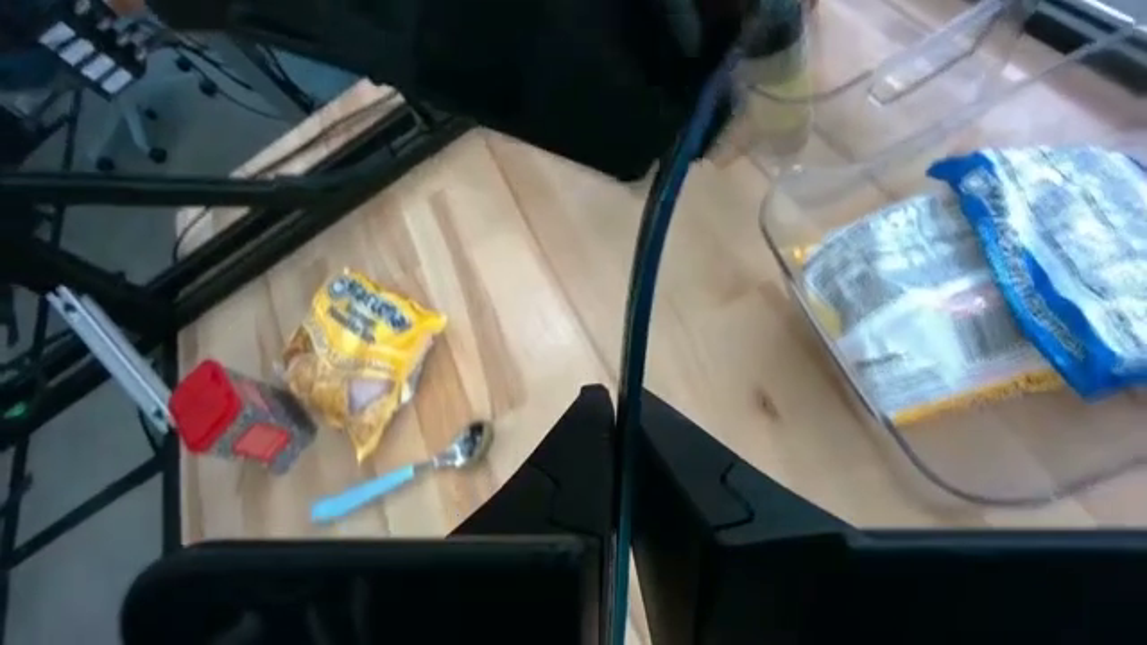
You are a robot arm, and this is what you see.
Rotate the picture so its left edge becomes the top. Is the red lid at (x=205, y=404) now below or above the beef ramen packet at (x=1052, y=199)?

above

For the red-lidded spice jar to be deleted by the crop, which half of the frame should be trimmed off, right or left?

left

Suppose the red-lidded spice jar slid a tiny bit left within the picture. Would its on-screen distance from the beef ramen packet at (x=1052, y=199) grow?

yes

